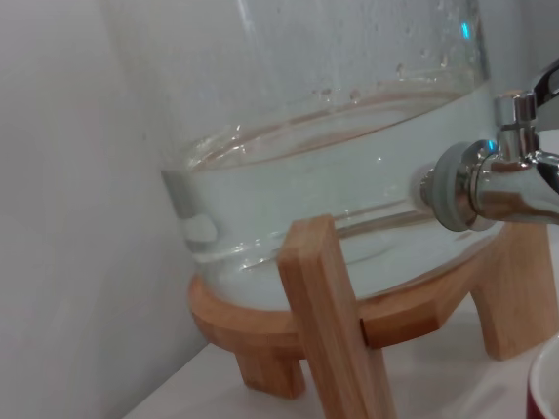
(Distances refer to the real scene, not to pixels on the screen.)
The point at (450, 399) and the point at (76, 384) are 22 cm apart.
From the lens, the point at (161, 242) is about 43 cm away.
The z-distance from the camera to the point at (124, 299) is 40 cm.
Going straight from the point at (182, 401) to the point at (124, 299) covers 8 cm.
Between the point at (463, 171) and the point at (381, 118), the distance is 3 cm.
